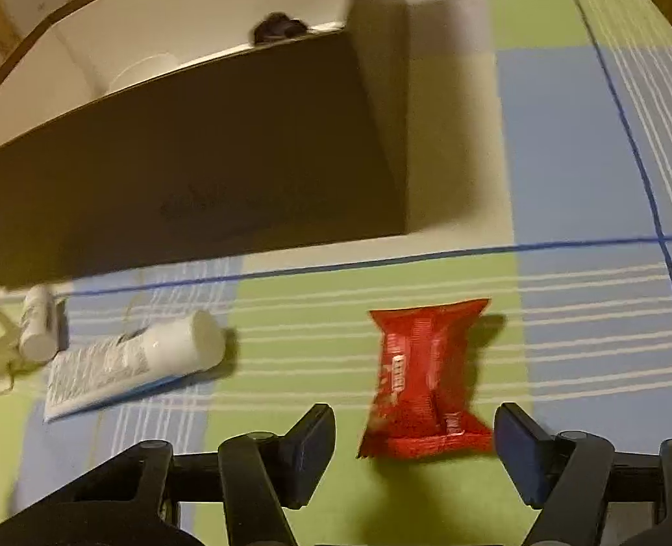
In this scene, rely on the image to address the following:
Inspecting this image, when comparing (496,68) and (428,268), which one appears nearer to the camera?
(428,268)

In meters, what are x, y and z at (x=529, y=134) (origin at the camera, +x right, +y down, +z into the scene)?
(0.109, -0.082, 0.257)

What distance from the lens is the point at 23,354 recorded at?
273 mm

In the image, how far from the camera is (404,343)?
7.14 inches

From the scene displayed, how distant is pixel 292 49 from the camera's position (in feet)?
0.515

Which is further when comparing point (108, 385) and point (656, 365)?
point (108, 385)

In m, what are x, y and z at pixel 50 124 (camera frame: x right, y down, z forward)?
(-0.135, -0.069, 0.191)

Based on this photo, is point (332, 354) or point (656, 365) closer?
point (656, 365)

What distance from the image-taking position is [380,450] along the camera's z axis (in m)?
0.176

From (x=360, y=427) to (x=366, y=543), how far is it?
0.162ft

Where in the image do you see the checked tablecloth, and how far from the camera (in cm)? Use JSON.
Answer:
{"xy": [591, 160], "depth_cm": 23.5}

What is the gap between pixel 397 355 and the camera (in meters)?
0.180

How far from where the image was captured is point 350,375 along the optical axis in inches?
8.35

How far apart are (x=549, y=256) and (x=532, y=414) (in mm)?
78

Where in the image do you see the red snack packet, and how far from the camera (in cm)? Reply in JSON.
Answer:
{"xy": [423, 381], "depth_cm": 17.2}

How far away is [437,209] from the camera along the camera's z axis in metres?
0.247

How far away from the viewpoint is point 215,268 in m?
0.274

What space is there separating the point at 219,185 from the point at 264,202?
2.4cm

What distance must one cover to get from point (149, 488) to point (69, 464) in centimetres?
21.2
